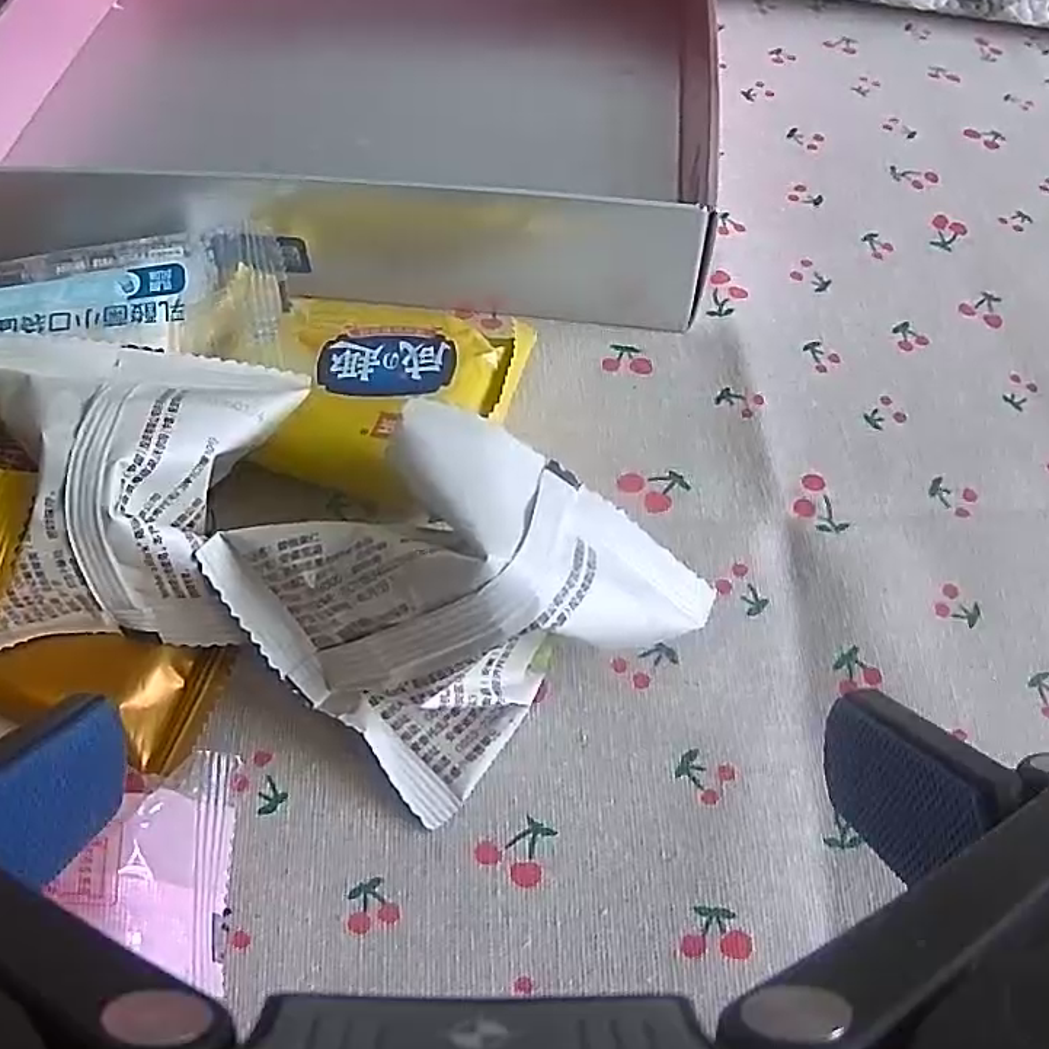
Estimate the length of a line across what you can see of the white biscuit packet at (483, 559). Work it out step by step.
True size ~ 7.2 cm
Endpoints: (306, 696), (580, 486)
Apparent size = sqrt((580 - 306)**2 + (696 - 486)**2) = 345 px
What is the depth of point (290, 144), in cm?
36.0
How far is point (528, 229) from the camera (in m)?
0.283
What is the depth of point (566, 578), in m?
0.203
